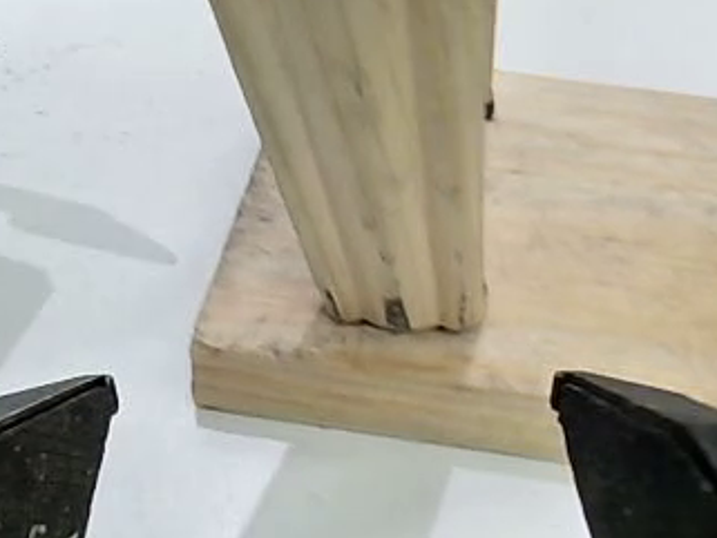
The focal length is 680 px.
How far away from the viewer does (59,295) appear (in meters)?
0.193

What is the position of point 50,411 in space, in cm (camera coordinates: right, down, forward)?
(-3.7, 1.7, 8.0)

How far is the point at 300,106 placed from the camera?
0.387ft

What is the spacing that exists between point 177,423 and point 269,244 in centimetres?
5.2

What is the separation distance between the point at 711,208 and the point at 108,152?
0.191m

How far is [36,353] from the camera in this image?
0.179m

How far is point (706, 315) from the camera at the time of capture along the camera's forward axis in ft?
0.560

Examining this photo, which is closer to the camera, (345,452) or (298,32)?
(298,32)

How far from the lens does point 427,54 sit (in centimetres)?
10.8

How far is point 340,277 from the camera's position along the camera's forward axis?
152mm

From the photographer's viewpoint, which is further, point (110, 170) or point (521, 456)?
point (110, 170)

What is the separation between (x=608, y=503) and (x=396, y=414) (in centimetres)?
8.2

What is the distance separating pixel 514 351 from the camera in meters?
0.160

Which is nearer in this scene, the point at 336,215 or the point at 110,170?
the point at 336,215

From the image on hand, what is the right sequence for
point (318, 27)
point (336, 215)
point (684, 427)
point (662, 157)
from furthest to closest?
point (662, 157) → point (336, 215) → point (318, 27) → point (684, 427)

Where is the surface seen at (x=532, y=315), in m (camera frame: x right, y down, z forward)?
(0.043, 0.012, 0.168)

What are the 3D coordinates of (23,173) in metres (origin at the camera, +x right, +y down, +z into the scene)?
(-0.111, -0.031, 0.227)

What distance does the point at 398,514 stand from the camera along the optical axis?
0.153 m

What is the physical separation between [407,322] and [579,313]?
44 millimetres

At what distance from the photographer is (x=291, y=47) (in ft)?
0.361

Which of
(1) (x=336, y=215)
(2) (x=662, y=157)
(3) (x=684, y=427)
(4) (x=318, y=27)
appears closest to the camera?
(3) (x=684, y=427)

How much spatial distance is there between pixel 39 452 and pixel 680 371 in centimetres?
13.8
